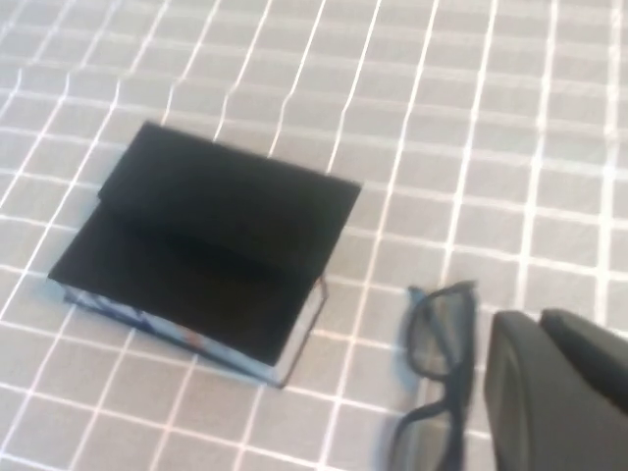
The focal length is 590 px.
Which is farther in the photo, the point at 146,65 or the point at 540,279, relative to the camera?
the point at 146,65

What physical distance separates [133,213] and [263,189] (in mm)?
87

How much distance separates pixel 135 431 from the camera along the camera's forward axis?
364 mm

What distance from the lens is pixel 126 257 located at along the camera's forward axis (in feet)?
1.244

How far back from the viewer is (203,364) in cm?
38.1

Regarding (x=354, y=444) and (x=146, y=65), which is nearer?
(x=354, y=444)

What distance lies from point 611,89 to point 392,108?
165mm

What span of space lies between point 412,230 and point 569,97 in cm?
16.8

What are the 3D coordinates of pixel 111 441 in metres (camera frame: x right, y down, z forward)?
(-0.118, 0.121, 0.362)

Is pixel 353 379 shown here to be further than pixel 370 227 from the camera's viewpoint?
No

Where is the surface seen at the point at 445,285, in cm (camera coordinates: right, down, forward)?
(9.3, 2.8, 39.1)

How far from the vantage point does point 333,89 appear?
1.592 ft

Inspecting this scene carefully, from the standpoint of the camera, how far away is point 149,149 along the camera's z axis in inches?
16.40

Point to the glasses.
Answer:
[437, 377]

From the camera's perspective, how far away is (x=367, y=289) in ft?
1.296

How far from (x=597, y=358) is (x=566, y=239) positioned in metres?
0.330

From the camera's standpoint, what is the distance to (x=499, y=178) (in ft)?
1.403

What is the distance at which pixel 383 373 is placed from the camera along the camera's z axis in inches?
14.43
